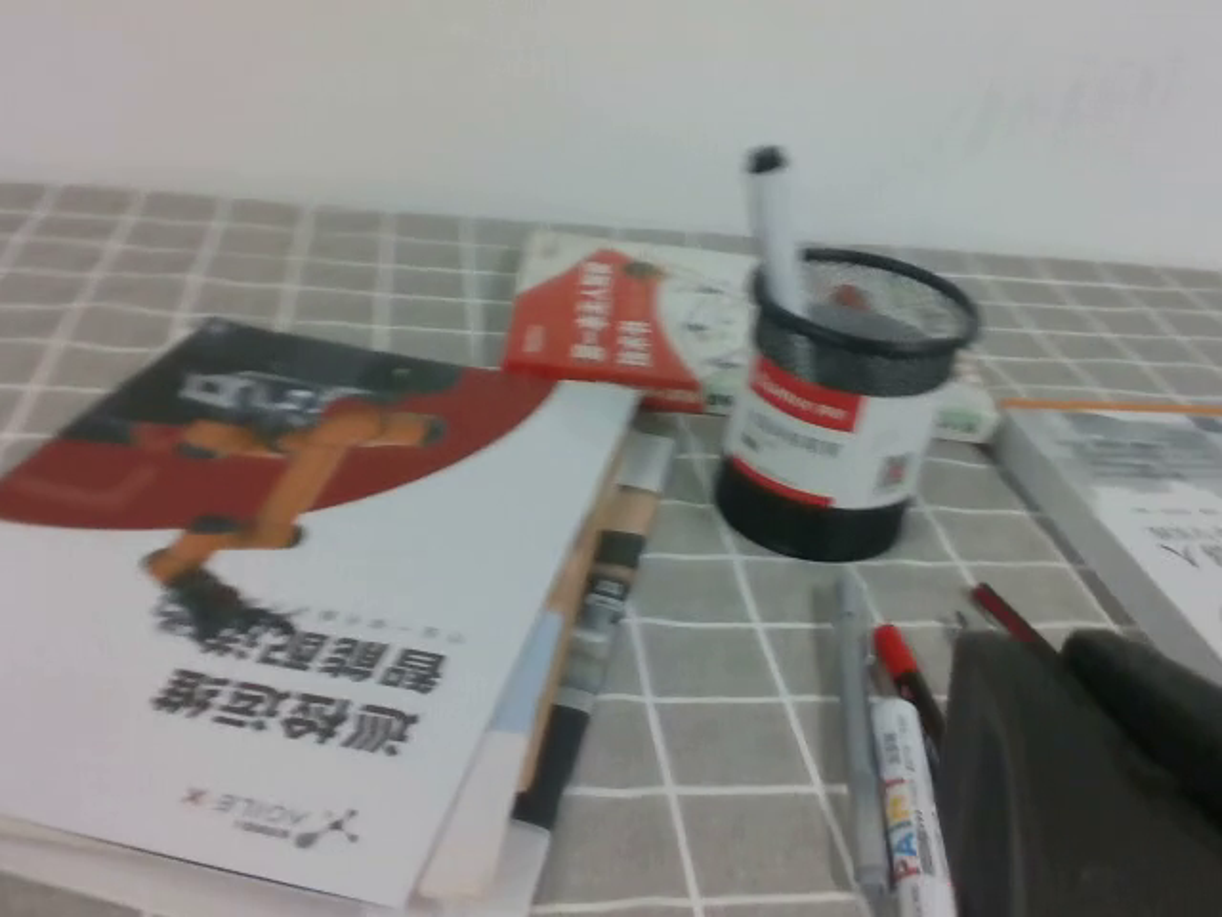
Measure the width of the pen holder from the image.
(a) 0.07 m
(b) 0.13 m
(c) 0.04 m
(a)
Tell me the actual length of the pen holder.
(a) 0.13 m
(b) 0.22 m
(a)
